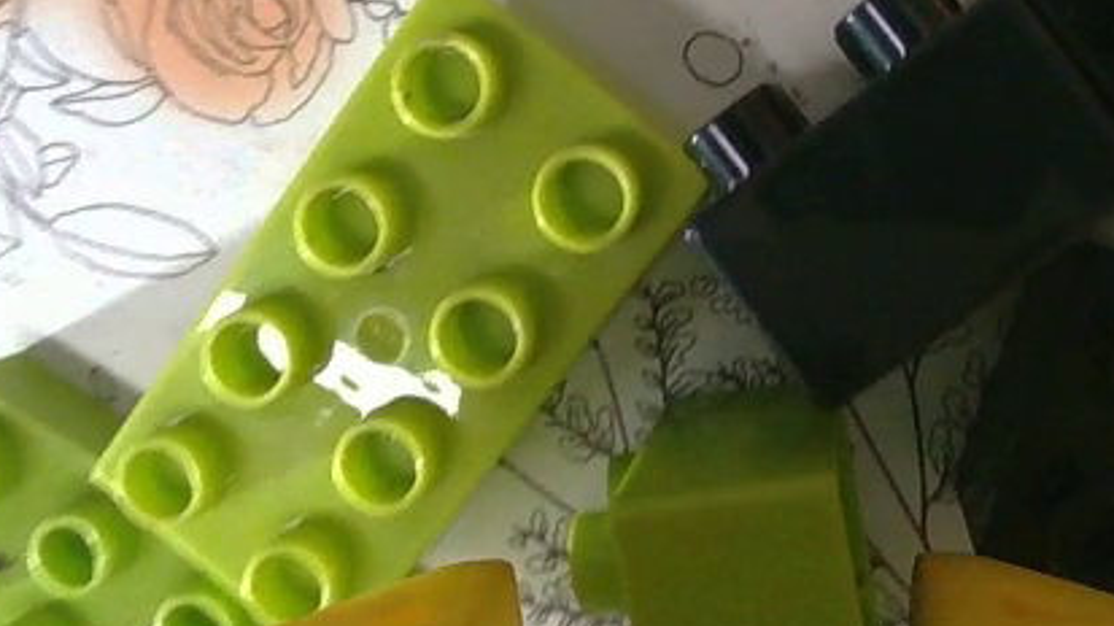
The small green brick seen at (x=484, y=203) measures 3 cm across.
The small green brick seen at (x=484, y=203) is at a depth of 10 cm.
